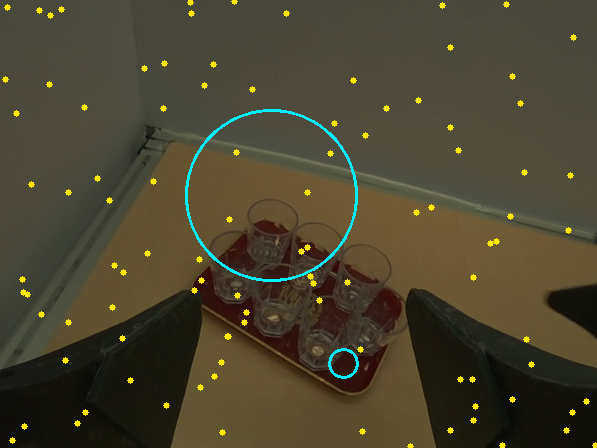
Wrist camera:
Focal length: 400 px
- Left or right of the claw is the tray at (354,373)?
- Right
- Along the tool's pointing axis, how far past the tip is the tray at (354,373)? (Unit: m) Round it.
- About 0.10 metres
